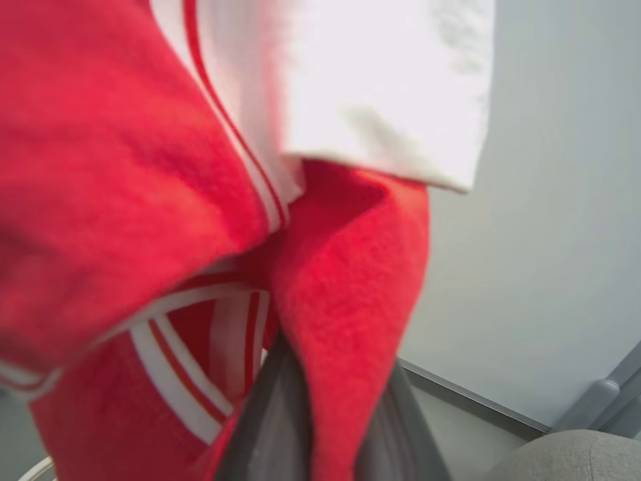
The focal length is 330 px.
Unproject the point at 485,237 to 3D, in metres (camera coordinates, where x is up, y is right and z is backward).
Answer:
(0.005, 0.275, -0.545)

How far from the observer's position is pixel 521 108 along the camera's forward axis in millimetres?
455

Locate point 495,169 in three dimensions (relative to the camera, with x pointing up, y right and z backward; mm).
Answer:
(109, 268, -500)

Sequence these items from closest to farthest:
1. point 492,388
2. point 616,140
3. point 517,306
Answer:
point 616,140, point 517,306, point 492,388

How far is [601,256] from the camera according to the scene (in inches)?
19.20

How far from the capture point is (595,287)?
50.6 cm

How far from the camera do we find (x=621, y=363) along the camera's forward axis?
0.532 metres

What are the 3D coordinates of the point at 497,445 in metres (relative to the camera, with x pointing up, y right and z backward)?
(-0.419, 0.362, -0.655)

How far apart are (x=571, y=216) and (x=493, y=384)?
360 mm

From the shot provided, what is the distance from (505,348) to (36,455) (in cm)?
80.9

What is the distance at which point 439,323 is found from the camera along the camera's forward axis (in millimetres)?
637

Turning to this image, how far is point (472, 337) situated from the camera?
2.039 feet

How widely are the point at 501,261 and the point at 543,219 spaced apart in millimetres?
93

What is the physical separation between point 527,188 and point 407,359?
41.4 cm

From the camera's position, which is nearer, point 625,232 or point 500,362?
point 625,232

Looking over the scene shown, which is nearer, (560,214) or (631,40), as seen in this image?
(631,40)

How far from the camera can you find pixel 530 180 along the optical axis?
487 millimetres

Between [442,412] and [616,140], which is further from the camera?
[442,412]

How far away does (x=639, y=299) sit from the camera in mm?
487

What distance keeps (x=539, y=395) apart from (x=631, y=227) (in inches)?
13.86

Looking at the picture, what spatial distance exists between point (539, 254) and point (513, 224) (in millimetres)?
66

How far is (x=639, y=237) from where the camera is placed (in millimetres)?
459

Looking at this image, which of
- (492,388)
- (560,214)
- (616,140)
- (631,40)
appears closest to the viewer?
(631,40)
